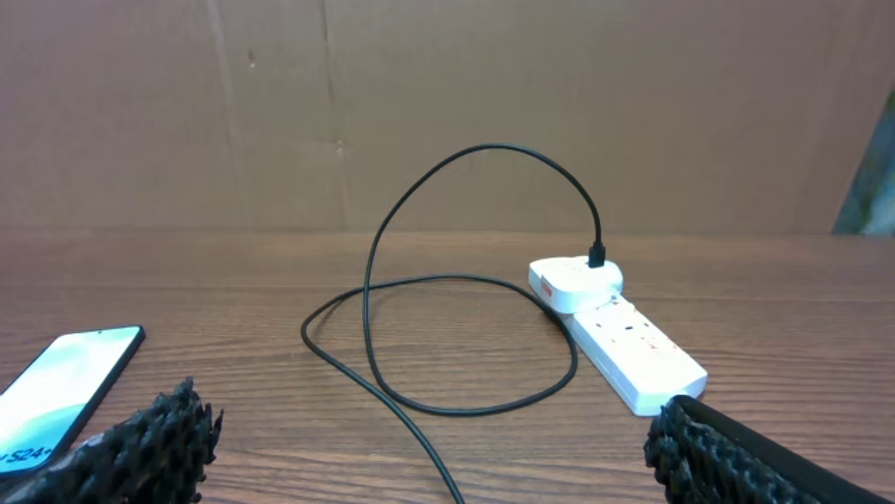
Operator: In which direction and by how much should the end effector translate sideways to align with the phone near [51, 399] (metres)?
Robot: left by 0.30
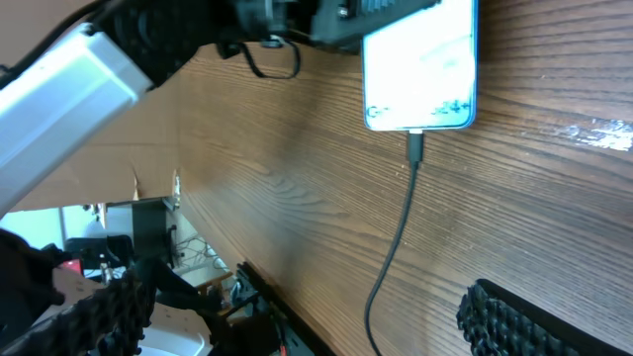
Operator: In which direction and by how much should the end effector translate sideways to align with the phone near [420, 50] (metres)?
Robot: right by 0.08
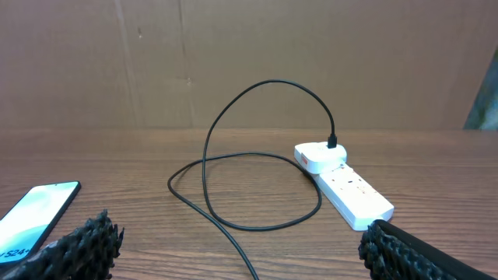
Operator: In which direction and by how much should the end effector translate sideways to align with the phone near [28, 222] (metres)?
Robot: left by 0.30
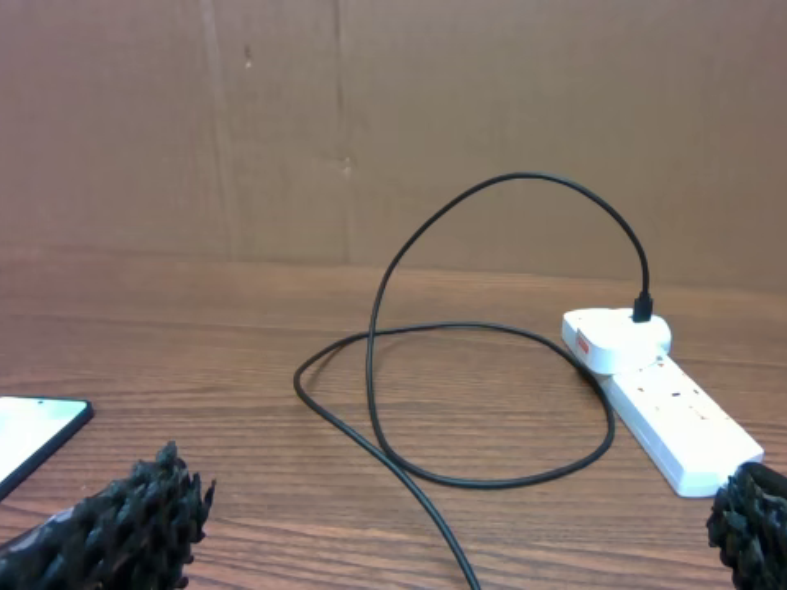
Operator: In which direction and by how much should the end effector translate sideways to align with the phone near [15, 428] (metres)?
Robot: left by 0.31
